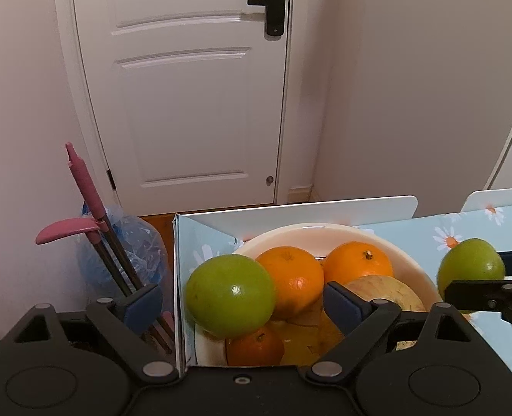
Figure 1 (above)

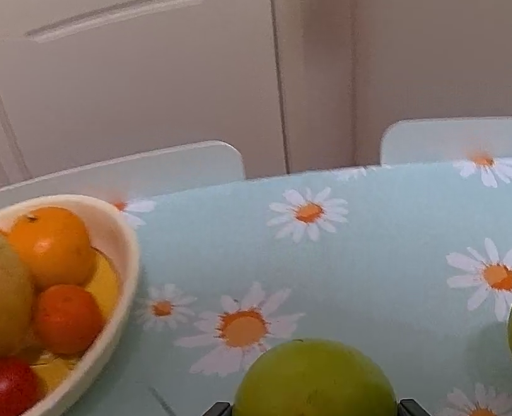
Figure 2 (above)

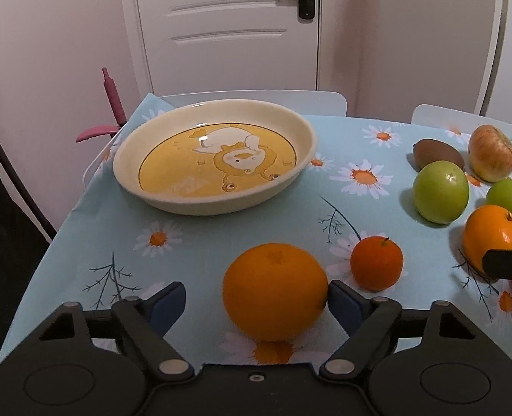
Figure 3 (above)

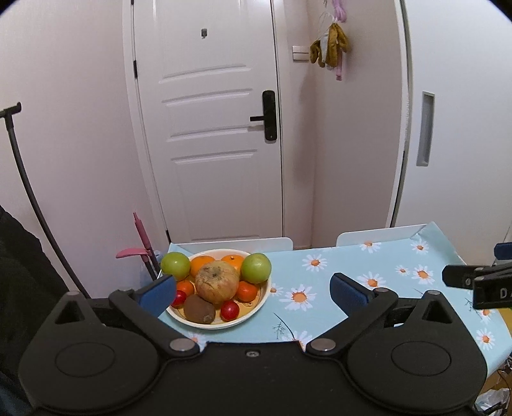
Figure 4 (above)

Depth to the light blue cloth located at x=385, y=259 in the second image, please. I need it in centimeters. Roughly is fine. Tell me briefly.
That's 28 cm.
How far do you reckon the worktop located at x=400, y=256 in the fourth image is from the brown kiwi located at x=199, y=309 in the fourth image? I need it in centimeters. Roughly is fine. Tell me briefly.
Just about 45 cm.
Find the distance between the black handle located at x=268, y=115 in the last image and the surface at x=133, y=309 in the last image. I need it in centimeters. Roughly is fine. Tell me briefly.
Estimated: 124 cm.
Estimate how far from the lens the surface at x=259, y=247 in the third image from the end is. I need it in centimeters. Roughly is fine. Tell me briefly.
Close to 30 cm.
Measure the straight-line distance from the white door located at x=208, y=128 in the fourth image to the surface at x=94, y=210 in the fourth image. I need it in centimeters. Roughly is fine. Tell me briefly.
About 72 cm apart.
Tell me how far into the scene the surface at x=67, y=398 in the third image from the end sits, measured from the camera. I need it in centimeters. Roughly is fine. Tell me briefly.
20 cm from the camera.
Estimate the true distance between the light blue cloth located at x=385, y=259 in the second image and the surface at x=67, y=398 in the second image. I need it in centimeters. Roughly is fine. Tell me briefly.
It comes to 19 cm.
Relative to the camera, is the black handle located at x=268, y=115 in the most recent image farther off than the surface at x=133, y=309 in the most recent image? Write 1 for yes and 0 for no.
1
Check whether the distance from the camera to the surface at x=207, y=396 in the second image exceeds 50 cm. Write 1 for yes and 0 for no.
0
